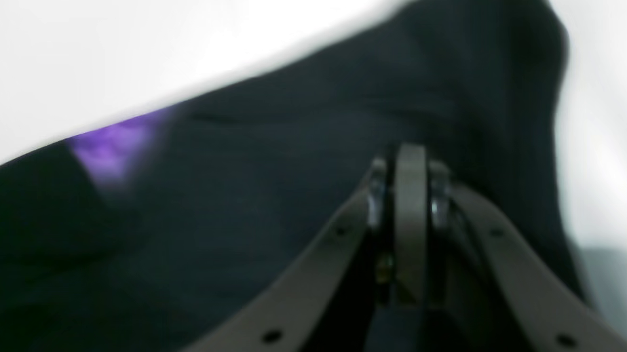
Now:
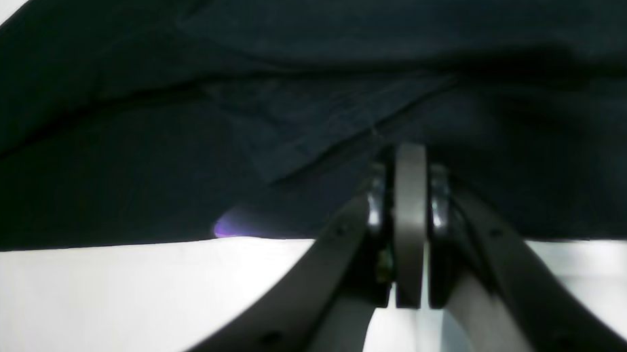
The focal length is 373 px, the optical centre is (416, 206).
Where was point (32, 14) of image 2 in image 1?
out of view
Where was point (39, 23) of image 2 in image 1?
out of view
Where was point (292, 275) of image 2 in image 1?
on the gripper
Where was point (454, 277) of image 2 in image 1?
on the gripper
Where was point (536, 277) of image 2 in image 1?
on the gripper
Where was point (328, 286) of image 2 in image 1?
on the gripper
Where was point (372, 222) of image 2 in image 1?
on the gripper
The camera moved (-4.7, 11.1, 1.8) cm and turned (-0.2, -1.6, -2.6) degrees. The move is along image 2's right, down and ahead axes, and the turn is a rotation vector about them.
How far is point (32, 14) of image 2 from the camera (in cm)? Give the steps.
Match in image 1: out of view, so can't triangulate
Estimated depth ~ 21.9 cm
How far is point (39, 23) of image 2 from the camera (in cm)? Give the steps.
Match in image 1: out of view, so can't triangulate
Estimated depth ~ 21.8 cm
